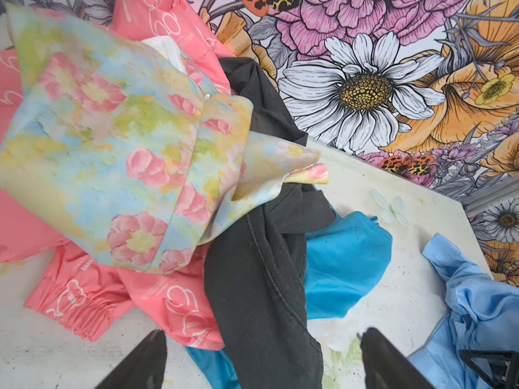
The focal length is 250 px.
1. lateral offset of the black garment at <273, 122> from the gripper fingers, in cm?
Right: 1.7 centimeters.
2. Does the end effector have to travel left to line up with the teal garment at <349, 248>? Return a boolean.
False
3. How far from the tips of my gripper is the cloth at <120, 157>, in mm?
171 millimeters.
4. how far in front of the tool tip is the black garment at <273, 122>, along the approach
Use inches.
14.1 inches.
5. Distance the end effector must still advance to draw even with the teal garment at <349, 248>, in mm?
280 millimeters.
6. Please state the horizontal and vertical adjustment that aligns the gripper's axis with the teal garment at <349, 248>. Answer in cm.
Right: 14.6 centimeters, then down: 16.6 centimeters.
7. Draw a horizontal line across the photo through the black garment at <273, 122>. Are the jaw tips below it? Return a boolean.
True.
